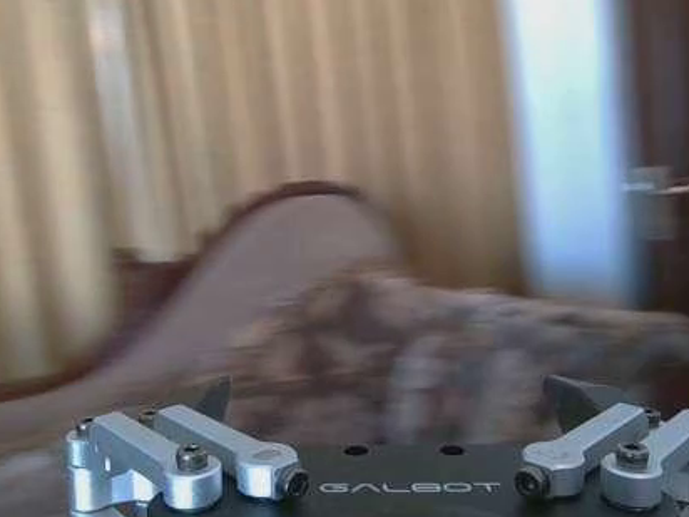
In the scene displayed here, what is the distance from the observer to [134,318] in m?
1.358

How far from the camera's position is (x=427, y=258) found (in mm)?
2215

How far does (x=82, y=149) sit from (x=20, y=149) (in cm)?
13.8

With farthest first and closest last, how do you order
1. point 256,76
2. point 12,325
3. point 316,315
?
point 256,76 → point 12,325 → point 316,315

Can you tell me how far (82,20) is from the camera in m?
1.612

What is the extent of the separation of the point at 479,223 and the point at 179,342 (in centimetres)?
128.2

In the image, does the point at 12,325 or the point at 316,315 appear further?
the point at 12,325

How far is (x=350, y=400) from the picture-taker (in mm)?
1282

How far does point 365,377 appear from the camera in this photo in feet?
4.272

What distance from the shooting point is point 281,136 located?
1909 mm

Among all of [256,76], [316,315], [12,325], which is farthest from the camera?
[256,76]

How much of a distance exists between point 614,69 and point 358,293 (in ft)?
3.138

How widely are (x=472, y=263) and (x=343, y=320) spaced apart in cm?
106.2

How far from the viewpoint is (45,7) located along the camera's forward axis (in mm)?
1568

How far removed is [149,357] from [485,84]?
1.539 meters

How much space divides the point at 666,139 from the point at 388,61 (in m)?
0.864

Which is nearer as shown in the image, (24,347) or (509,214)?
(24,347)

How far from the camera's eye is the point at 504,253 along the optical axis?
236.0 centimetres

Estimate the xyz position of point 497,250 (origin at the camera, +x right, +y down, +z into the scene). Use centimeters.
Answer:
(54.9, -3.1, 235.0)

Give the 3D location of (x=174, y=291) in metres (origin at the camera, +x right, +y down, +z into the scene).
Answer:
(-0.355, 0.070, 1.389)

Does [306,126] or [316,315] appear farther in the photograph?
[306,126]

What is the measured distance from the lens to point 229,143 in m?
1.829

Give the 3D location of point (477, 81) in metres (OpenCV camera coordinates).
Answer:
(0.464, -0.618, 2.266)
